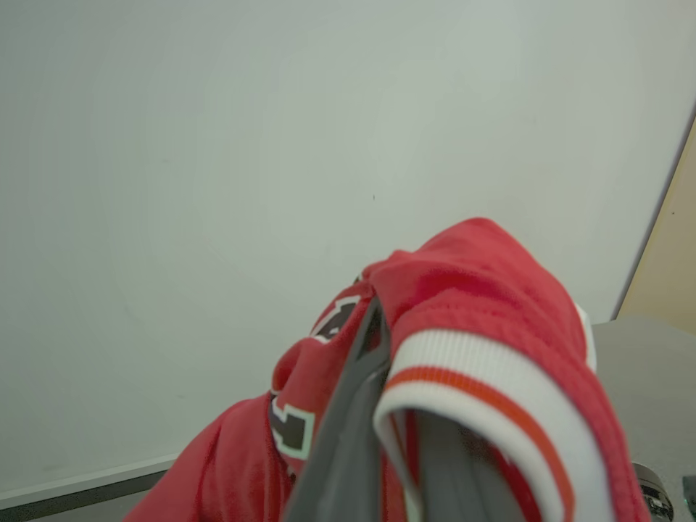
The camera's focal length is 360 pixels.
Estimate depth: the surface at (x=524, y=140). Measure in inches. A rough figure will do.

34 inches

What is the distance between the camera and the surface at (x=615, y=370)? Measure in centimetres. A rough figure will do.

62 centimetres

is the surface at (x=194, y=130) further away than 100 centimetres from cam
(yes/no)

no

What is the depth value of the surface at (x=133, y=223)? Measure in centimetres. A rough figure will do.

55 centimetres

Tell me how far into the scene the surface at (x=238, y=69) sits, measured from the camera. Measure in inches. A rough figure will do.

22 inches

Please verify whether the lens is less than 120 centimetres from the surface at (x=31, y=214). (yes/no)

yes

